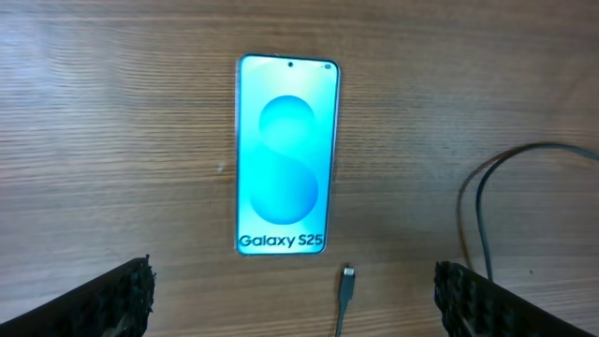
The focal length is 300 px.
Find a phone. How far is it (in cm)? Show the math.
Location: (287, 85)
Edges: (281, 253), (289, 57)
Span in the image = √((289 - 281)² + (253 - 57)²) = 196 px
Real span ≈ 14.4 cm
Depth = focal length × real span / span in the image = 300 × 14.4 / 196 = 22.0 cm
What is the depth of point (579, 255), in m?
0.306
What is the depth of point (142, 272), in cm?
9.0
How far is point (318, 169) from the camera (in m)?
0.225
